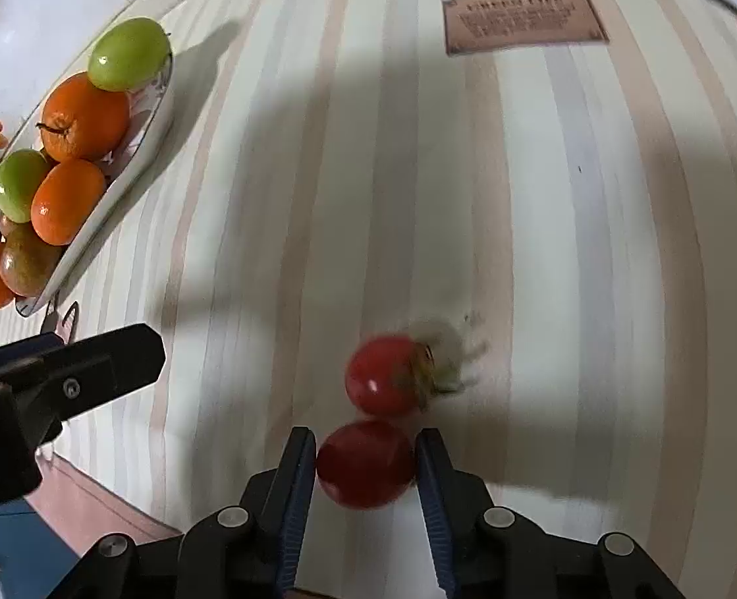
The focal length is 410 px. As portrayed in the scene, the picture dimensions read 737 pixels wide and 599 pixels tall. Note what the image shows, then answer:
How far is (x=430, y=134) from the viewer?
0.497ft

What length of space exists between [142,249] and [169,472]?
13.5 cm

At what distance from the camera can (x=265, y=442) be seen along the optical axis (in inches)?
6.00

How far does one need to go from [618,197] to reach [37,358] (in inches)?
6.90

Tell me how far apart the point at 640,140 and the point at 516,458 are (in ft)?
0.386

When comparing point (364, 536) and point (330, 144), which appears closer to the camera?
point (364, 536)

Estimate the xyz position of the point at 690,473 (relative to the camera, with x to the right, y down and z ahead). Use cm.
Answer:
(9.7, 4.9, 8.5)

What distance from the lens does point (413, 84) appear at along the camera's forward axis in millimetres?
161

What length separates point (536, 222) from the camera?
126mm

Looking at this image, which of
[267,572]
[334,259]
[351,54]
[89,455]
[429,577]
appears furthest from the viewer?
[89,455]

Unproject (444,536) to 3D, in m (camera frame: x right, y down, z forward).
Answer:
(0.016, 0.047, 0.071)

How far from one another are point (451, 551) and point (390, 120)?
6.16 inches

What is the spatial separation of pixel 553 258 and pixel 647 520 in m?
0.089

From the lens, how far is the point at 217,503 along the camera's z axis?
158mm

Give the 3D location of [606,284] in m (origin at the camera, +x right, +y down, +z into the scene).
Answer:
(0.074, -0.006, 0.111)

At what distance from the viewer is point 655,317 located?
102 millimetres

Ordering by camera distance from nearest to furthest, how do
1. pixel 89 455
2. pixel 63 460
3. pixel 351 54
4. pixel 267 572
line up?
1. pixel 267 572
2. pixel 351 54
3. pixel 89 455
4. pixel 63 460

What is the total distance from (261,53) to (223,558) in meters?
0.265

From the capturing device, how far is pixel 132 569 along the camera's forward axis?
0.175 feet

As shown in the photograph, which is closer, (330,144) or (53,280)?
(330,144)

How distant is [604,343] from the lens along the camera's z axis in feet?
0.354

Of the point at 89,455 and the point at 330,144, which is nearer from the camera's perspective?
the point at 330,144

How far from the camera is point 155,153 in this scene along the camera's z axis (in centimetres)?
23.6
